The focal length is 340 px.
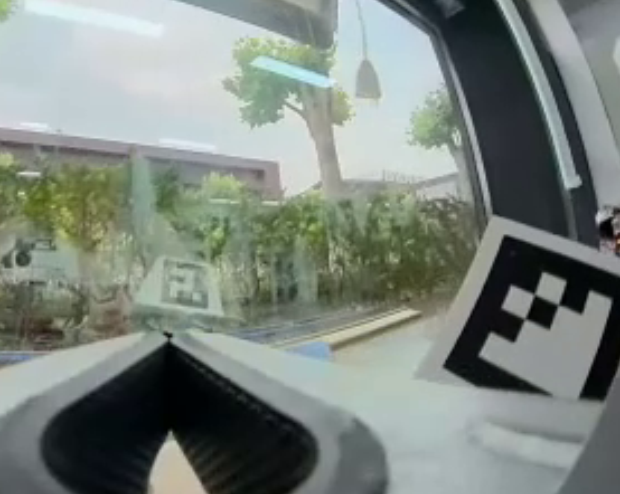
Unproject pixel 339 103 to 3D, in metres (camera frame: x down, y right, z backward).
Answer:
(-0.173, 0.044, -0.412)

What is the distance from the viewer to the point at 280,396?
3.17 inches

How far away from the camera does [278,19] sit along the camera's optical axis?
0.340 m

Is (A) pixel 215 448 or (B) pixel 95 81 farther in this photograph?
(B) pixel 95 81

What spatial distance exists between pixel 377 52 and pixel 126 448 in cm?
54.0

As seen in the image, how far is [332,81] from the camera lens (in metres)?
0.404

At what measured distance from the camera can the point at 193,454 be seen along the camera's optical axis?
10.2 cm

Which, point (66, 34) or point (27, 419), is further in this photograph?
point (66, 34)

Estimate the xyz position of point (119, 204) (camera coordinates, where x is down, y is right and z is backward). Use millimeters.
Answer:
(-30, -148, -237)

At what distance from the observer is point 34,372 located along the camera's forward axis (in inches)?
2.67

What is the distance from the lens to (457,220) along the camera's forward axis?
59.5 centimetres

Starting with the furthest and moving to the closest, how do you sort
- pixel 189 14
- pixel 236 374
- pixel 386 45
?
pixel 386 45
pixel 189 14
pixel 236 374

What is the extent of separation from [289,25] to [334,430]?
407mm

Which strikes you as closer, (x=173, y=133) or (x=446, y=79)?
(x=173, y=133)

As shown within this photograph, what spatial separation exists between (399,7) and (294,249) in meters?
0.452

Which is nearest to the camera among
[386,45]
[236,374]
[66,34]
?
[236,374]

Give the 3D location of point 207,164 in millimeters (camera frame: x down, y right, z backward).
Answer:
(-74, -90, -290)

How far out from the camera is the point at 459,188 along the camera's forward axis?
606 millimetres

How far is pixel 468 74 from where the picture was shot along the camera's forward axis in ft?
1.960

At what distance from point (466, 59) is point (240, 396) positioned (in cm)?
70.3

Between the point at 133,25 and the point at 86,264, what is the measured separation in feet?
0.703

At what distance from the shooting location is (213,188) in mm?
298

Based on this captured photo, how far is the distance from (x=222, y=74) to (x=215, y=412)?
0.299m
